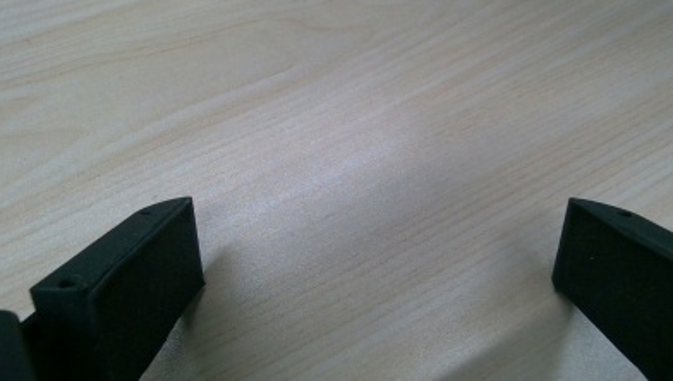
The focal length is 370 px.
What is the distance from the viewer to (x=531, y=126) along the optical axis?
13.8 cm

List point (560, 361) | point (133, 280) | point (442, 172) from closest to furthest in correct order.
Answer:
point (133, 280)
point (560, 361)
point (442, 172)

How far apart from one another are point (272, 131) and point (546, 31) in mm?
128

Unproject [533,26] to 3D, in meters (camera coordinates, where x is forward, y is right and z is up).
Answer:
(0.164, 0.088, 0.073)

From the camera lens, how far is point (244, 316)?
107 mm

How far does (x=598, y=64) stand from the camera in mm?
152

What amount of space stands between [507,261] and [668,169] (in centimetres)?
7.2

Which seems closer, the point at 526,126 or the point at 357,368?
the point at 357,368

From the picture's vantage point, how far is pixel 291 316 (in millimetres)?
106

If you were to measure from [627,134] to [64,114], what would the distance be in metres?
0.212

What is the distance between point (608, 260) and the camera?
73mm

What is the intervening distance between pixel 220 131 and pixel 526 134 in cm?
11.3

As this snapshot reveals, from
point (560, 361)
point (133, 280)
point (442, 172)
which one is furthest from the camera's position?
point (442, 172)

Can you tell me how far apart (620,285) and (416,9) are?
0.143 meters

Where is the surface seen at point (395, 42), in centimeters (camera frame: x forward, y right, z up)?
(16.0, 2.5, 6.4)

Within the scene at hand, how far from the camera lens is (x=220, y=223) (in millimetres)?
120

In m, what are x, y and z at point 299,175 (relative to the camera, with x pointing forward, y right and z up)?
(0.129, -0.013, 0.005)

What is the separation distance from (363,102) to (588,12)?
0.118 m

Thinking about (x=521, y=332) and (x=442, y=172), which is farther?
(x=442, y=172)

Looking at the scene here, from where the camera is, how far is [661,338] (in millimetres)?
63

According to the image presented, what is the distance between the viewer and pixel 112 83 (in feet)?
0.495

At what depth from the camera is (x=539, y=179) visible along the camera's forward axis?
0.127 m

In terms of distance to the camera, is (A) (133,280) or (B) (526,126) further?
(B) (526,126)
